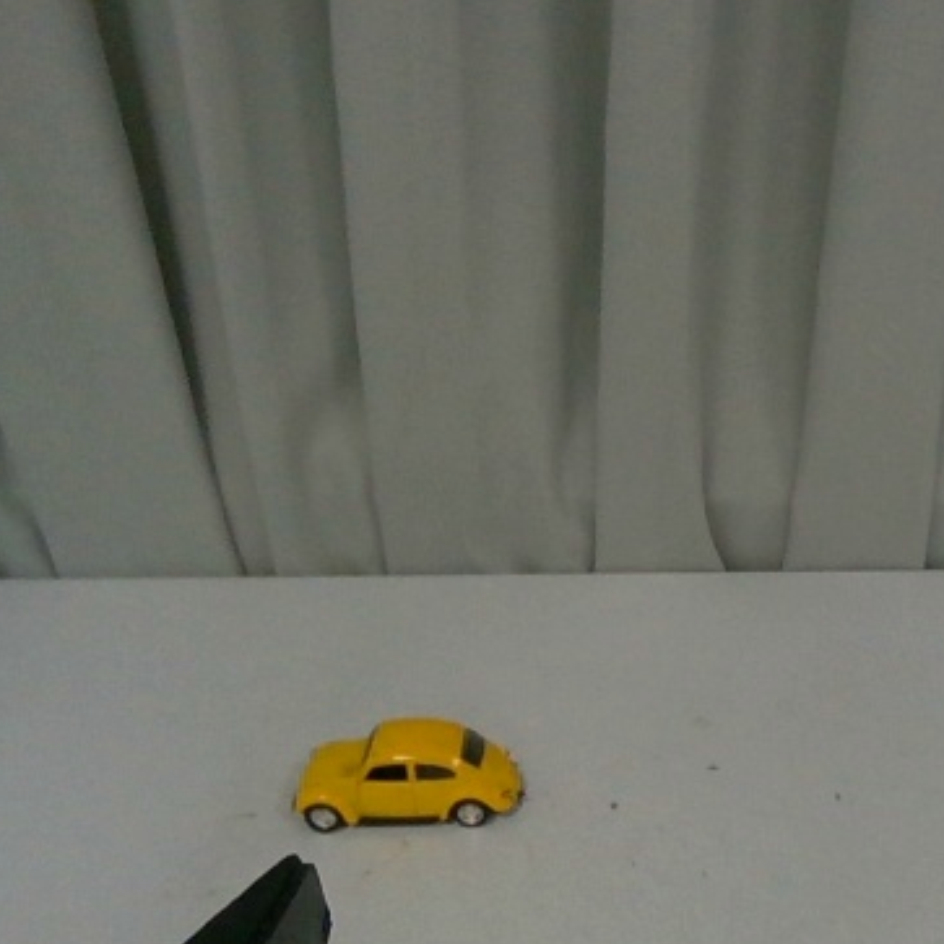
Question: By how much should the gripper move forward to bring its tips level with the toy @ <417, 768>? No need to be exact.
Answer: About 0.29 m.

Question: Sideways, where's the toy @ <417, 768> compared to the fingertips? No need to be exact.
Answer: 0.10 m to the left.

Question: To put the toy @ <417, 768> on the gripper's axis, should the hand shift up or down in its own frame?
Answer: Down.

